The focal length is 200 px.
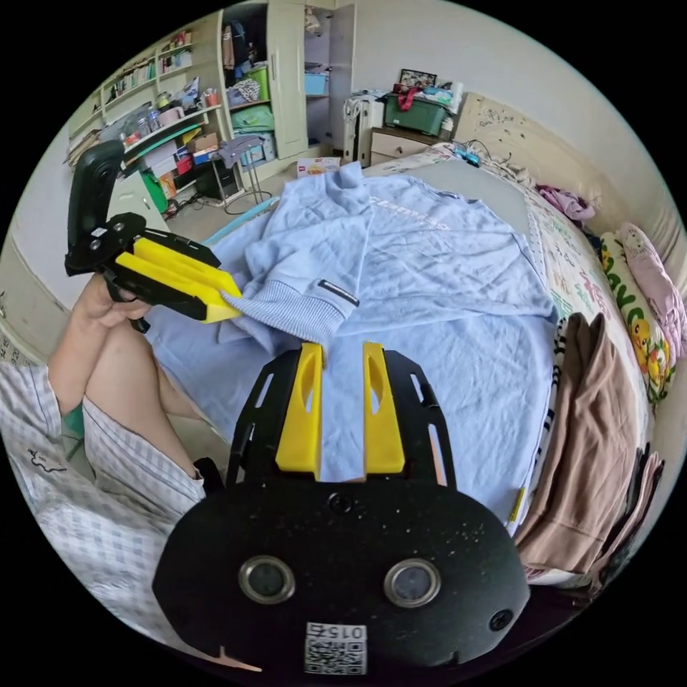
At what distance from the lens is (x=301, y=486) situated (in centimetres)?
4.9

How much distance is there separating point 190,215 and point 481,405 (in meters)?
2.908

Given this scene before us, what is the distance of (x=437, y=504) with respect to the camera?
42mm

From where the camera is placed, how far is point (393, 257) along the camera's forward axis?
33.5 centimetres

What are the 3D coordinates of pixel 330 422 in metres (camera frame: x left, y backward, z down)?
(0.012, -0.225, 0.085)

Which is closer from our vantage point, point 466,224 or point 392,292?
point 392,292

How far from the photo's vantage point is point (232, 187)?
1.589 meters

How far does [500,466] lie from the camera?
19.0 centimetres

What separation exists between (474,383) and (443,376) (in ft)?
0.166

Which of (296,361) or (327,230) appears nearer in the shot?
(296,361)

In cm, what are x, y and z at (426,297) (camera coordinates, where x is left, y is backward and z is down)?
(-13.5, -29.7, -8.1)

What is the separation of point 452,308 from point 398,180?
21.73 inches

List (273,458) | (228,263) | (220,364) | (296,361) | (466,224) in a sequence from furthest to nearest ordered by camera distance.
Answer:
1. (466,224)
2. (228,263)
3. (220,364)
4. (296,361)
5. (273,458)

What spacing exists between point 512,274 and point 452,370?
31.7 centimetres

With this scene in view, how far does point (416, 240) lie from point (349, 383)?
32.5cm

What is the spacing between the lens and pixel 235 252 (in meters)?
0.349

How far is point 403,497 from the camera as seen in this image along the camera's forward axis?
0.149 ft

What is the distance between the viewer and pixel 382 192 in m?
0.483

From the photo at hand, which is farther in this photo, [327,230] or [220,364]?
[327,230]

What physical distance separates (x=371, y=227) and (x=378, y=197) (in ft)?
0.564

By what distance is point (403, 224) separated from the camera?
40.1cm

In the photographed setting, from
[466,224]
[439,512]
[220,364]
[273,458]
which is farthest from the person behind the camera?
[466,224]

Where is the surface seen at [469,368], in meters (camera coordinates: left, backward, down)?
(-0.181, -0.253, 0.028)
